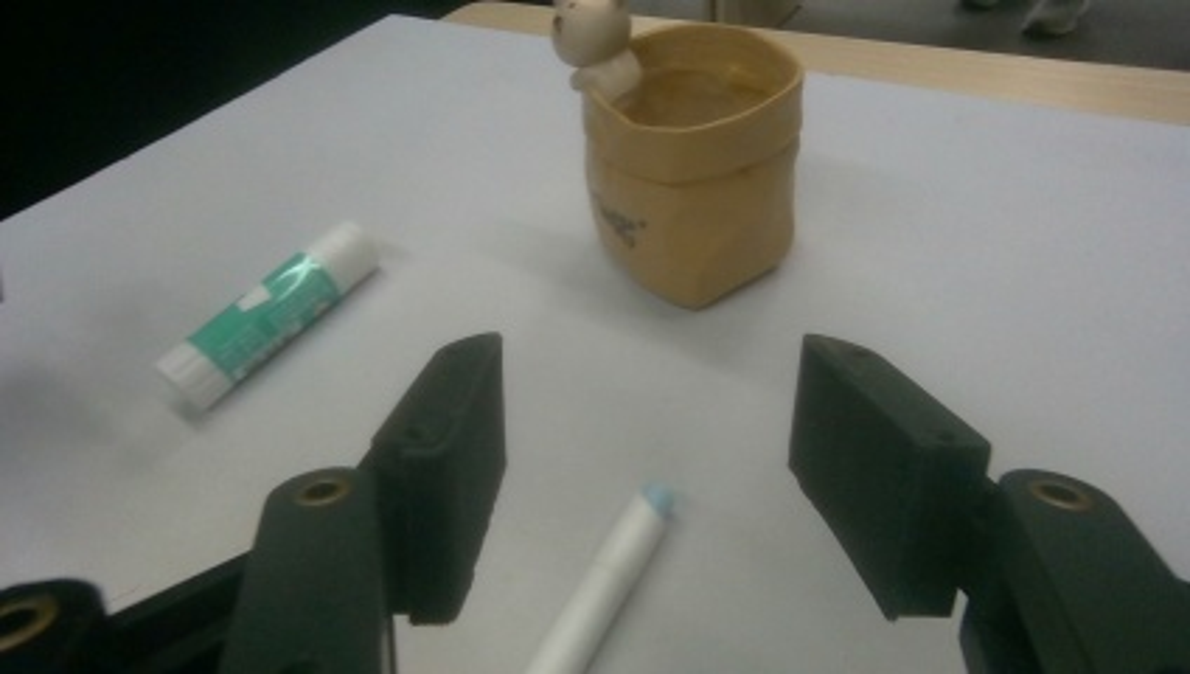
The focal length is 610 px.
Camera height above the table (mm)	170
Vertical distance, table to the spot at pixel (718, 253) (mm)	28
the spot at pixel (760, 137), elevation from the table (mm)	68
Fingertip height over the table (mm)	82
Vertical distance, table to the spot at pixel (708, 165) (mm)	64
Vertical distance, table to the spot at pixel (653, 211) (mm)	46
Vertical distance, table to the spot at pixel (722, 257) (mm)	25
